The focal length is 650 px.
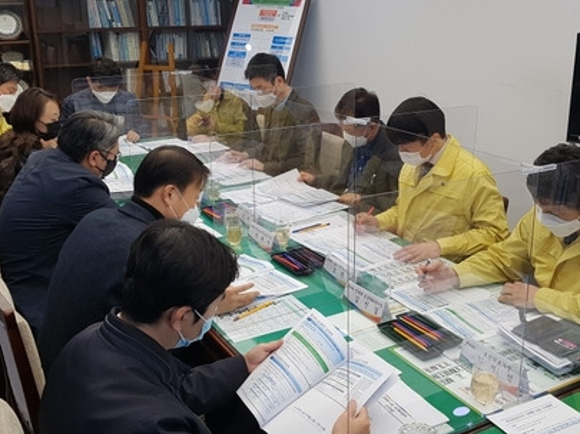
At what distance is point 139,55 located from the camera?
6.54 meters

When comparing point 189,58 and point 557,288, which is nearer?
point 557,288

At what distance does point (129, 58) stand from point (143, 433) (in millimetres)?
5958

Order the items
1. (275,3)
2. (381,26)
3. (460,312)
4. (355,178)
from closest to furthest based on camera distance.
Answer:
(460,312) < (355,178) < (381,26) < (275,3)

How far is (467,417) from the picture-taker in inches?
55.1

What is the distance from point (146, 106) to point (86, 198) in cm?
230

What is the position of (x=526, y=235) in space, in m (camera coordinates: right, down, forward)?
(0.75, 0.06, 2.03)

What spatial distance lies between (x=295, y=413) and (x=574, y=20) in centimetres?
304

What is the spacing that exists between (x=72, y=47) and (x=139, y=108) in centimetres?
221

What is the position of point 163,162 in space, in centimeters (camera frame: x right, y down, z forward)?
(-36, -16, 189)

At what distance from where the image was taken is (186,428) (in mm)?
1146

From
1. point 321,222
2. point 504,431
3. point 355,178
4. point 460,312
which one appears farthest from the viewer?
point 355,178

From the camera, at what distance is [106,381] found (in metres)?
1.13

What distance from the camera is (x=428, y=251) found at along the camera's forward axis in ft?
6.86

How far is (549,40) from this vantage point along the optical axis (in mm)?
3705

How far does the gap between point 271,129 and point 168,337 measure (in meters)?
2.66

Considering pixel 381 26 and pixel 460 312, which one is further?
pixel 381 26

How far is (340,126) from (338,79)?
2.23 meters

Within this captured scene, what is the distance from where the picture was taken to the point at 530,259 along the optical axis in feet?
6.62

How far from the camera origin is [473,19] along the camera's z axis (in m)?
4.17

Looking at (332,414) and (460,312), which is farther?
(460,312)

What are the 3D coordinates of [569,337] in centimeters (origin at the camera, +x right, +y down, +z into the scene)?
(72, 31, 166)

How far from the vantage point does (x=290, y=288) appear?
6.80ft
